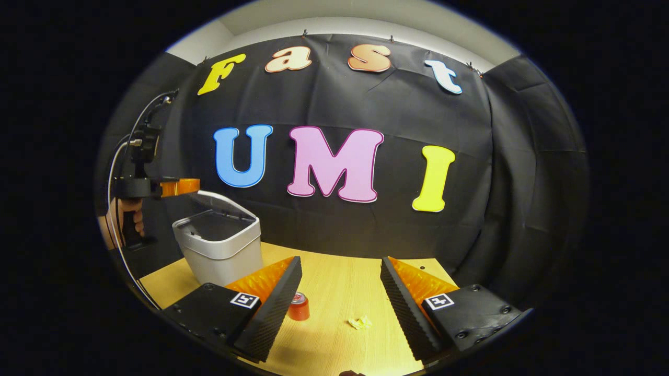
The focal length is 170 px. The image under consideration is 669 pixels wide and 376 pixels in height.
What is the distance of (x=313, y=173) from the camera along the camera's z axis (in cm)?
64.5

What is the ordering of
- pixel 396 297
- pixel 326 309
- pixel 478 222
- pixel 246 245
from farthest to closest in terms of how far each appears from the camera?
pixel 478 222 > pixel 326 309 > pixel 246 245 > pixel 396 297

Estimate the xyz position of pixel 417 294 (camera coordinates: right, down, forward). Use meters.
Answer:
(0.049, 0.071, 0.077)

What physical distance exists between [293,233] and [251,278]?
68.1cm

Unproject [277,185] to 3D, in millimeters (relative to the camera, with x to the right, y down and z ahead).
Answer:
(-258, -39, 671)

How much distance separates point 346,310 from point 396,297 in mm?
471

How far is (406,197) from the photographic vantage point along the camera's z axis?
65.6 centimetres

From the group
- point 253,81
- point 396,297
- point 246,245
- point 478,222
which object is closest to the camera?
point 396,297

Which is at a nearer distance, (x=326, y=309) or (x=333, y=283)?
(x=326, y=309)

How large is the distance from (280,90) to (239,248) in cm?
71.5

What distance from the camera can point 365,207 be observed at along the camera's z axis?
67.6cm

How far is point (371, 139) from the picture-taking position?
1.976 feet

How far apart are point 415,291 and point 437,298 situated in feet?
0.069

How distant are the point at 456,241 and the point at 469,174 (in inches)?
16.29

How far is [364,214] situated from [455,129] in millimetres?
633

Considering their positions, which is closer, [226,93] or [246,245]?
[246,245]

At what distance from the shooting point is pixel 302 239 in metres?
0.754

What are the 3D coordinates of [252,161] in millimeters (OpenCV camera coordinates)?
(-373, -158, 641)

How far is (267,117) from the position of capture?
0.598 m

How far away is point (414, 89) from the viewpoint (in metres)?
0.560

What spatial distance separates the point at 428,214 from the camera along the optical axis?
2.216ft

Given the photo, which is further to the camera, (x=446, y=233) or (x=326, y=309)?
(x=446, y=233)

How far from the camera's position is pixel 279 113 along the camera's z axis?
0.596m
